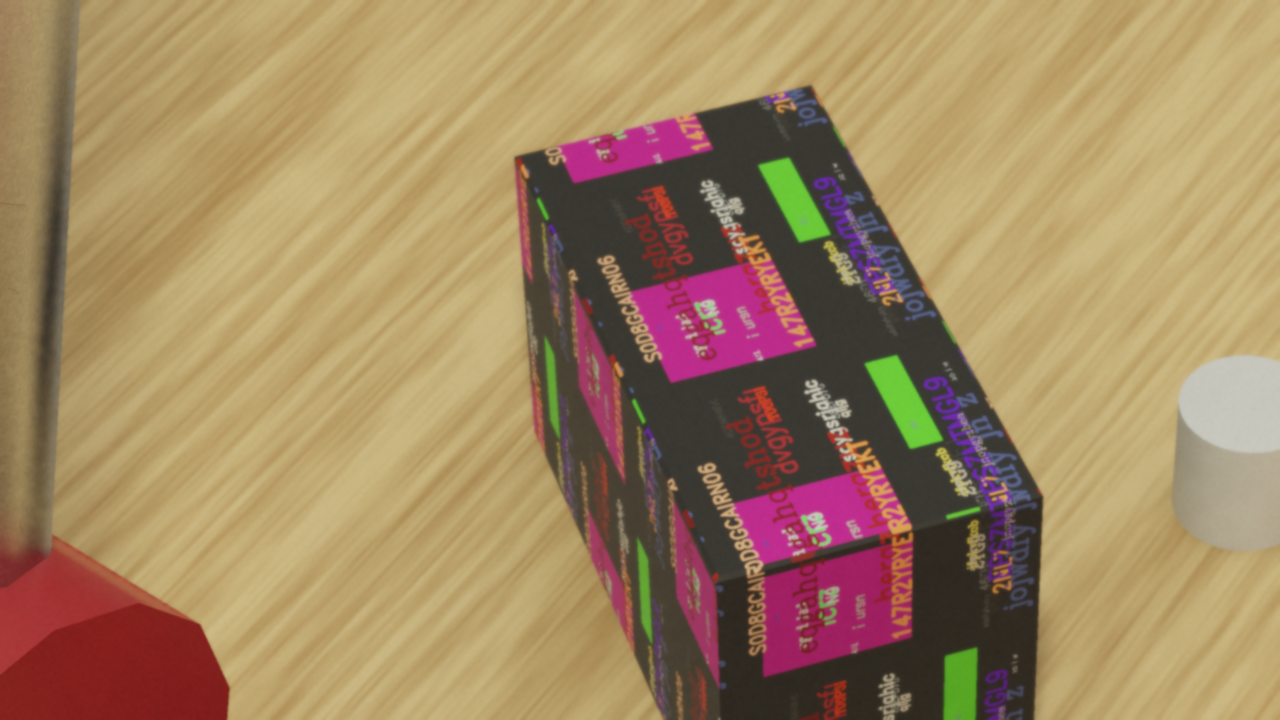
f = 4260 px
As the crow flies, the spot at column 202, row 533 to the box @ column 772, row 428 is 15cm.
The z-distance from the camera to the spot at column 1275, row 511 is 85cm.
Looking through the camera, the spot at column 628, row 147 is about 84cm away.
